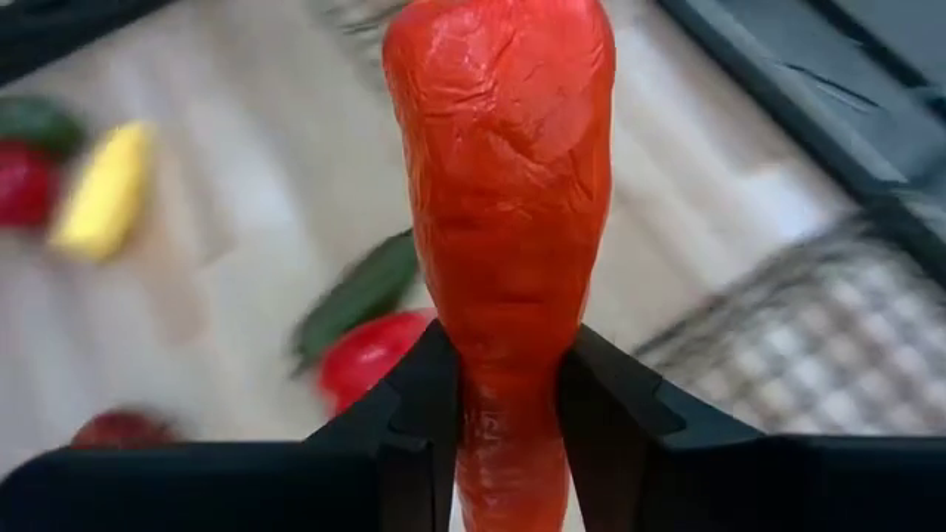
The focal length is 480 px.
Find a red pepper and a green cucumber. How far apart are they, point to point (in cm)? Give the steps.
Red pepper: at (27, 175), depth ≈ 36.6 cm
Green cucumber: at (37, 124), depth ≈ 38.7 cm
Gap in the image plane ≈ 4.6 cm
Depth gap = 38.7 - 36.6 = 2.1 cm
Straight-line distance = sqrt(gap in the image plane^2 + depth gap^2) = sqrt(4.6^2 + 2.1^2) = 5.1 cm
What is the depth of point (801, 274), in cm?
33.6
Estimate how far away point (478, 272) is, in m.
0.08
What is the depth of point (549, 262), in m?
0.08
